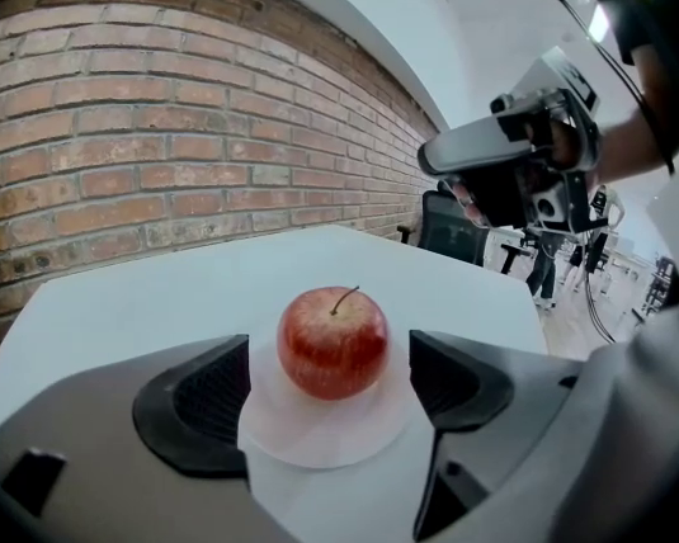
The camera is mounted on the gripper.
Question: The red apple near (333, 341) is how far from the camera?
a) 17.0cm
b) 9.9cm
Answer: b

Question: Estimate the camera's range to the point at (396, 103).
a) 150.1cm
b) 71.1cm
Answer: b

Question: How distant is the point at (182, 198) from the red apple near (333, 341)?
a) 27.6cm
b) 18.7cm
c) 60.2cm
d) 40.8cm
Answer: d

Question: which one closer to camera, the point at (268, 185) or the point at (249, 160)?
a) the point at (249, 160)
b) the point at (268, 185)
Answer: a

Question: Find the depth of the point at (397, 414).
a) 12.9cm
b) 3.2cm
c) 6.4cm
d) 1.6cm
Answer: a

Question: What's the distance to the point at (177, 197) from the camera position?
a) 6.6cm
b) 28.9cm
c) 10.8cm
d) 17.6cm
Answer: b

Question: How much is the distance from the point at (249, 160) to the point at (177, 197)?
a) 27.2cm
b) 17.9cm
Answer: b

